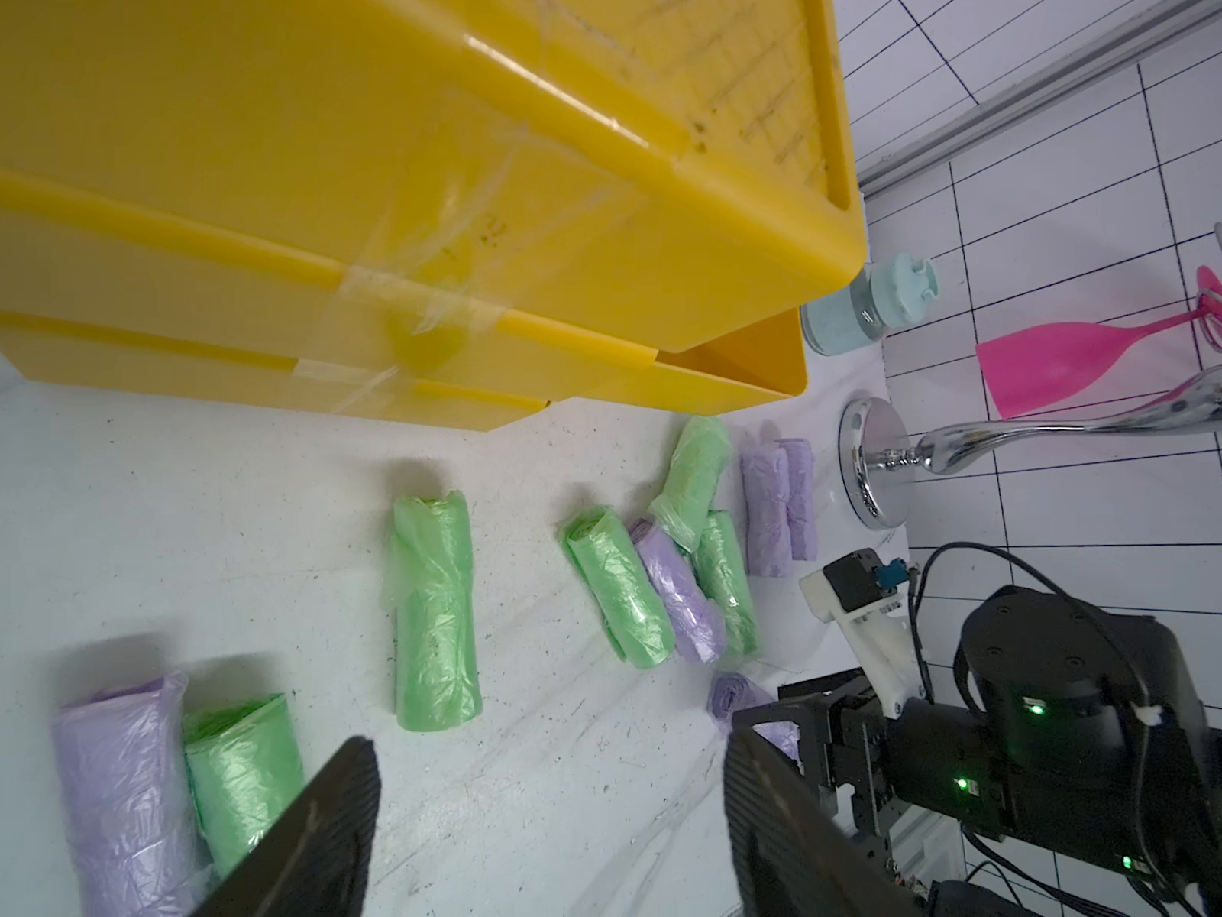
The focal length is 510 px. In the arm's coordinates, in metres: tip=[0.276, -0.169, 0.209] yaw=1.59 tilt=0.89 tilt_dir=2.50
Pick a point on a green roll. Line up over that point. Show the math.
Green roll: pixel (430, 552)
Where the gripper would land: (296, 639)
Error right in the image ≈ 0.049 m
Error up in the image ≈ 0.038 m
Image right, in the arm's axes = (cos(yaw), sin(yaw)) = (cos(1.59), sin(1.59)) = (-0.019, 1.000)
Image up, in the arm's axes = (-sin(yaw), cos(yaw)) = (-1.000, -0.019)
Move = error right × image right + error up × image up = 0.049 × (-0.019, 1.000) + 0.038 × (-1.000, -0.019) = (-0.039, 0.048) m
New position = tip + move = (0.276, -0.169) + (-0.039, 0.048) = (0.237, -0.121) m
Distance to move = √((-0.039)² + 0.048²) = 0.062 m
Already lined up (within 0.02 m)? 0.062 ≥ 0.02, so no
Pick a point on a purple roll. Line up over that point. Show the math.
Purple roll: pixel (699, 628)
Where the gripper would land: (296, 639)
Error right in the image ≈ 0.259 m
Error up in the image ≈ -0.010 m (measured parallel to the ground, though from here the point appears above the landing spot)
Image right, in the arm's axes = (cos(yaw), sin(yaw)) = (cos(1.59), sin(1.59)) = (-0.019, 1.000)
Image up, in the arm's axes = (-sin(yaw), cos(yaw)) = (-1.000, -0.019)
Move = error right × image right + error up × image up = 0.259 × (-0.019, 1.000) + (-0.010) × (-1.000, -0.019) = (0.005, 0.259) m
New position = tip + move = (0.276, -0.169) + (0.005, 0.259) = (0.281, 0.090) m
Distance to move = √(0.005² + 0.259²) = 0.259 m
Already lined up (within 0.02 m)? 0.259 ≥ 0.02, so no
